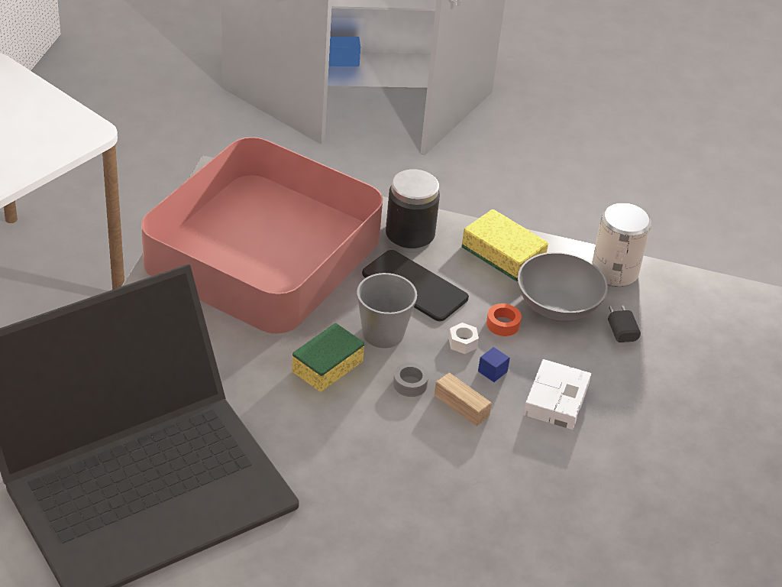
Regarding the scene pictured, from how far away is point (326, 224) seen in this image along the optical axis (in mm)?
2331

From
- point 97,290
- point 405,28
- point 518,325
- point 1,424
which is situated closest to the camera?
point 1,424

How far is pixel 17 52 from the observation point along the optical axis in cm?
386.0

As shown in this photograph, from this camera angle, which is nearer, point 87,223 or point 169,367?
point 169,367

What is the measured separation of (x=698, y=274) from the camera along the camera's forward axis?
7.580 ft

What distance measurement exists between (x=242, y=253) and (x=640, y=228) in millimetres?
597

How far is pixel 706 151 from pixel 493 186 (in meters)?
0.602

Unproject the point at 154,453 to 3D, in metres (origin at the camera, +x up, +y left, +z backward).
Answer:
(-0.209, 0.308, -1.950)

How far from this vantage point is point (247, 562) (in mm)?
1849

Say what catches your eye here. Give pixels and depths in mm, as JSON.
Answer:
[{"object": "can", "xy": [622, 243], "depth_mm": 2214}, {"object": "charger", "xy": [624, 325], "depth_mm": 2177}]

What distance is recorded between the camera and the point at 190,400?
2.007 m

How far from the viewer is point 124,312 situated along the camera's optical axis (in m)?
1.944

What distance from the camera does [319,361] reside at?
81.12 inches

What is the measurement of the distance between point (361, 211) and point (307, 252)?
4.62 inches

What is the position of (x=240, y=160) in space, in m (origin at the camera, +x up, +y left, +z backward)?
(0.212, 0.239, -2.380)

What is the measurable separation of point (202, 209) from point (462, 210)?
4.645ft

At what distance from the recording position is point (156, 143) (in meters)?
3.781

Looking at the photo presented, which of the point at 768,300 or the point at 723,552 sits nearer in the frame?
the point at 723,552
